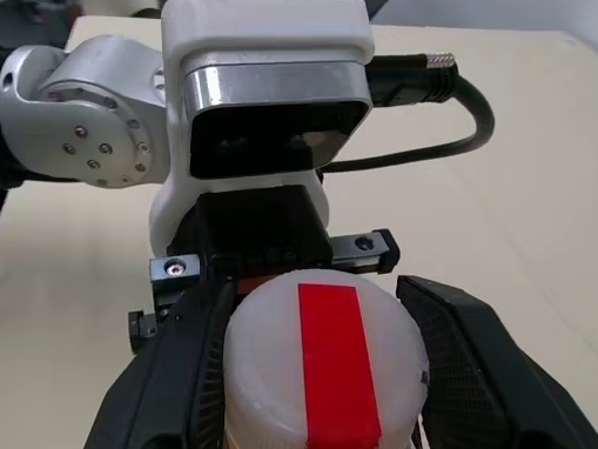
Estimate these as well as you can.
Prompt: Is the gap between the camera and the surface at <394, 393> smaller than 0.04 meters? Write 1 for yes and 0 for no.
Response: 0

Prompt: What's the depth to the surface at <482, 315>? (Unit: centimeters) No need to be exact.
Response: The depth is 8 centimeters.

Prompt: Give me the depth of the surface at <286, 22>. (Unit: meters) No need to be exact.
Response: Looks like 0.10 meters.

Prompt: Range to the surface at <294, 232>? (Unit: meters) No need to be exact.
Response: Its depth is about 0.14 meters.

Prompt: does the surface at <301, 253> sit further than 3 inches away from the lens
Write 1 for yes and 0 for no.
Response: 1

